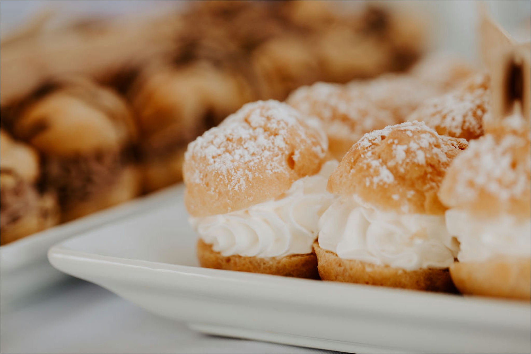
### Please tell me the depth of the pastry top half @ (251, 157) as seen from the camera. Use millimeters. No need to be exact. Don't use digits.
Two hundred eighty-one millimetres.

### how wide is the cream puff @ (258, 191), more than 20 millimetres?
Yes.

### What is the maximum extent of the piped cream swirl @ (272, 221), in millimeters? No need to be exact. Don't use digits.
Forty-eight millimetres.

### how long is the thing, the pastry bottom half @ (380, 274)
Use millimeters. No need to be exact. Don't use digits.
Forty-five millimetres.

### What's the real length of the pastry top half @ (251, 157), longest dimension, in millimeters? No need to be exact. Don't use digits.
Fifty-three millimetres.

